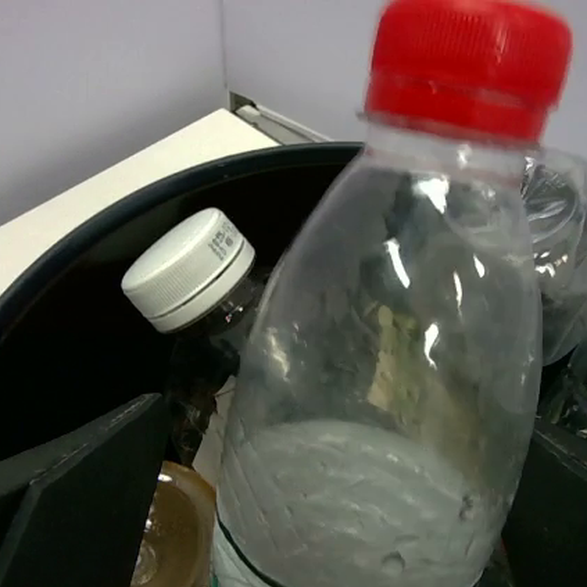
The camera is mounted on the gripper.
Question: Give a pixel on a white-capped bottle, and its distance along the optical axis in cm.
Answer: <188, 271>, 15.0 cm

